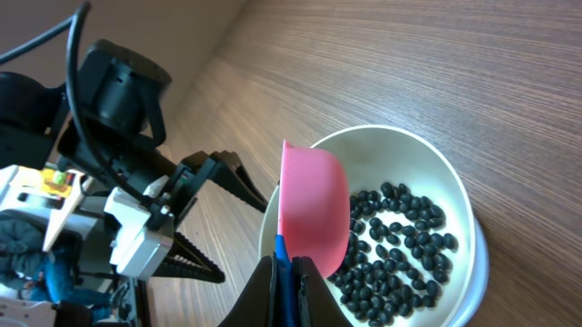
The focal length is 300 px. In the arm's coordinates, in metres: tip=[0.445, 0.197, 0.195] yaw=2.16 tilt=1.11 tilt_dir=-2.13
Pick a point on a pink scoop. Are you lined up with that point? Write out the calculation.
Pink scoop: at (314, 191)
Going straight down, the gripper lands at: (437, 303)
Error right in the image ≈ -0.005 m
Error up in the image ≈ 0.038 m
Image right, in the arm's axes = (cos(yaw), sin(yaw)) = (cos(2.16), sin(2.16)) = (-0.556, 0.831)
Image up, in the arm's axes = (-sin(yaw), cos(yaw)) = (-0.831, -0.556)
Move = error right × image right + error up × image up = -0.005 × (-0.556, 0.831) + 0.038 × (-0.831, -0.556) = (-0.029, -0.025) m
Target = tip + move = (0.445, 0.197) + (-0.029, -0.025) = (0.416, 0.172) m
Length of the move = √((-0.029)² + (-0.025)²) = 0.038 m
Lined up (within 0.02 m)? 0.038 ≥ 0.02, so no
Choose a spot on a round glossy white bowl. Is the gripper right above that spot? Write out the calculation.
Round glossy white bowl: at (383, 153)
Going straight down, the gripper lands at: (437, 303)
Error right in the image ≈ -0.009 m
Error up in the image ≈ 0.113 m
Image right, in the arm's axes = (cos(yaw), sin(yaw)) = (cos(2.16), sin(2.16)) = (-0.556, 0.831)
Image up, in the arm's axes = (-sin(yaw), cos(yaw)) = (-0.831, -0.556)
Move = error right × image right + error up × image up = -0.009 × (-0.556, 0.831) + 0.113 × (-0.831, -0.556) = (-0.089, -0.070) m
Target = tip + move = (0.445, 0.197) + (-0.089, -0.070) = (0.356, 0.127) m
Length of the move = √((-0.089)² + (-0.070)²) = 0.113 m
Lined up (within 0.02 m)? 0.113 ≥ 0.02, so no
